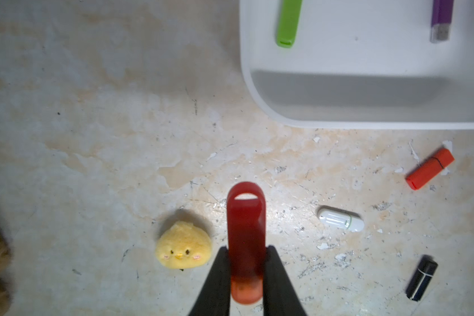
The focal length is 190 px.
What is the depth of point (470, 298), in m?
0.265
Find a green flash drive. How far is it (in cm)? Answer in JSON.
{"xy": [287, 25], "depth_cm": 18.6}
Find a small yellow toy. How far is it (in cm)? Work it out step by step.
Pixel: (184, 244)
Edge pixels: (162, 235), (206, 262)
Size in pixels = √((206 − 162)² + (262 − 235)²) = 52 px
Actual size ≈ 5.6 cm
Distance from the camera = focal length × actual size ÷ size in pixels = 190 × 5.6 ÷ 52 = 20.5 cm
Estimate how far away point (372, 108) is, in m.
0.212
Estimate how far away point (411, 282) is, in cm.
25.6
